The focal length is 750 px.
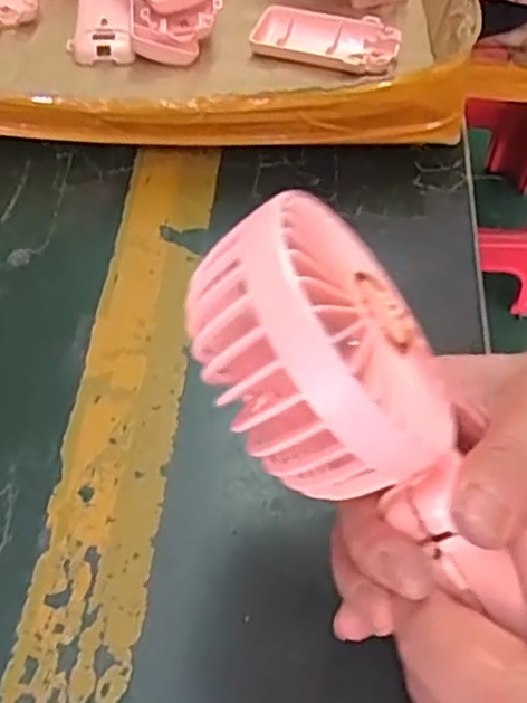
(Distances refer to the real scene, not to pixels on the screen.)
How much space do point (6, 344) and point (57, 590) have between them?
0.127m

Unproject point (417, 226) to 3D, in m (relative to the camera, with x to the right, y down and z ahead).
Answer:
(0.086, -0.070, 0.423)

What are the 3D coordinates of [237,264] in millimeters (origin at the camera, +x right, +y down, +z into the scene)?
(-7, -23, 198)

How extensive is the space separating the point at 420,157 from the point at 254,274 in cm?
28.7

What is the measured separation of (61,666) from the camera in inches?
11.07

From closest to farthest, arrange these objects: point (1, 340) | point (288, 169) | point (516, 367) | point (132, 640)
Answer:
point (516, 367)
point (132, 640)
point (1, 340)
point (288, 169)

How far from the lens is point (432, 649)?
20.0 centimetres

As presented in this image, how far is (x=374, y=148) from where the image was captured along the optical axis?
440mm

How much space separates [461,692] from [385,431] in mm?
68

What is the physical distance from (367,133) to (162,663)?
0.980ft

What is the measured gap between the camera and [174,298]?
385mm

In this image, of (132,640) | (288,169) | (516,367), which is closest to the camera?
(516,367)

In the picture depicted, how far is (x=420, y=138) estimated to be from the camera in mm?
436

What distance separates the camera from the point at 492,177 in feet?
4.753

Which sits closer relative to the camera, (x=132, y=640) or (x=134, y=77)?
(x=132, y=640)

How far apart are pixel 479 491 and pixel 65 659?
0.563 ft

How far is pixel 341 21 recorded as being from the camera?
1.627 ft

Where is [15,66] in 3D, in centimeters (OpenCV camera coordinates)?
(-16.2, -18.5, 48.3)

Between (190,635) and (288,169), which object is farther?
(288,169)

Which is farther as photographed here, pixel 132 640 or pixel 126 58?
pixel 126 58

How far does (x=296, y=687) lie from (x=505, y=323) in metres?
1.094

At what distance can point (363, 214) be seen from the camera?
0.424 metres

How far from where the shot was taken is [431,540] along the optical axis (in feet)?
0.717
